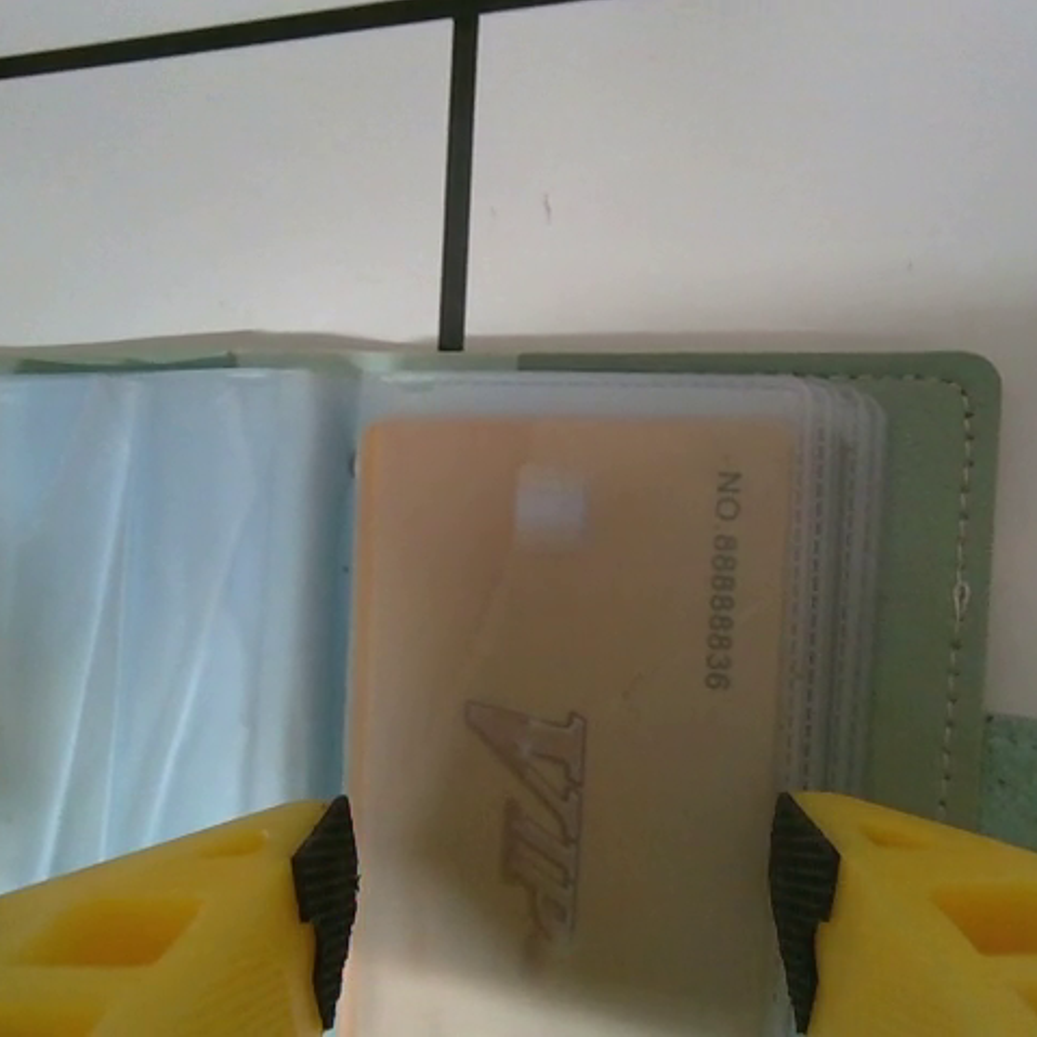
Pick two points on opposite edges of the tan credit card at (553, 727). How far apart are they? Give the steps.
Physical span ≈ 5.2 cm
Edge pixels: (350, 722), (777, 734)
Span in pixels = √((777 − 350)² + (734 − 722)²) = 427 px
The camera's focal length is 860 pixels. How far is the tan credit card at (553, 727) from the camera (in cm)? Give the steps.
Distance = focal length × physical span / span in pixels = 860 × 5.2 / 427 = 10.5 cm
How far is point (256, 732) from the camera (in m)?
0.124
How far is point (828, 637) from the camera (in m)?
0.097
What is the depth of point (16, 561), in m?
0.142
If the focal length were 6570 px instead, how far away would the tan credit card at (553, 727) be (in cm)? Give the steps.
Distance = focal length × physical span / span in pixels = 6570 × 5.2 / 427 = 80.0 cm
